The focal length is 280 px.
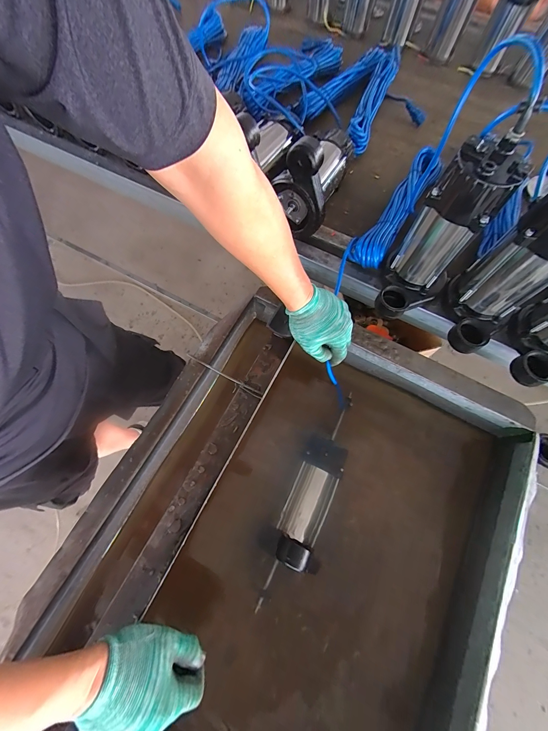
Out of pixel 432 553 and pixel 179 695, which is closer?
pixel 179 695

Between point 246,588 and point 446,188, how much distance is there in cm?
71.3

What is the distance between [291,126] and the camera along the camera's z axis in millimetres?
615

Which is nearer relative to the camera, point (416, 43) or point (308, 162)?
point (308, 162)

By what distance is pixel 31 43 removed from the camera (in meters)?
0.16

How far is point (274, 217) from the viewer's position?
318 millimetres

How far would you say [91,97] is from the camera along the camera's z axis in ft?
0.60

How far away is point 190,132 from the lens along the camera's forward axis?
0.23 meters

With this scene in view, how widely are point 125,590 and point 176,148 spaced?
0.52 metres

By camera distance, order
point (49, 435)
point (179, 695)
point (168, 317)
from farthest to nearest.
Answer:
point (168, 317)
point (49, 435)
point (179, 695)

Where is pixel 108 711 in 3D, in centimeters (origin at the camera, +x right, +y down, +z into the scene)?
(-16.6, 34.6, 28.4)

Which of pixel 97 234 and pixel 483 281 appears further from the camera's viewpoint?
pixel 97 234

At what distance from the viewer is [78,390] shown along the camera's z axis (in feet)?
1.42

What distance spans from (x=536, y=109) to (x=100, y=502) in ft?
2.52

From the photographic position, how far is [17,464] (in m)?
0.39

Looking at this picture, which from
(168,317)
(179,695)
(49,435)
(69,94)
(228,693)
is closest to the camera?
(69,94)

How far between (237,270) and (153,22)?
54.73 inches

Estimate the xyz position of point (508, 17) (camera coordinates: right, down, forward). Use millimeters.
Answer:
(620, -918, 750)

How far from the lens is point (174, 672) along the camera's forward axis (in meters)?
0.32

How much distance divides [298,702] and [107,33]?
0.78 meters

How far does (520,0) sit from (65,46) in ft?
3.79

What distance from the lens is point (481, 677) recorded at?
1.234 feet

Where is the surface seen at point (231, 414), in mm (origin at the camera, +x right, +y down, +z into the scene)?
(-70, 82, 477)
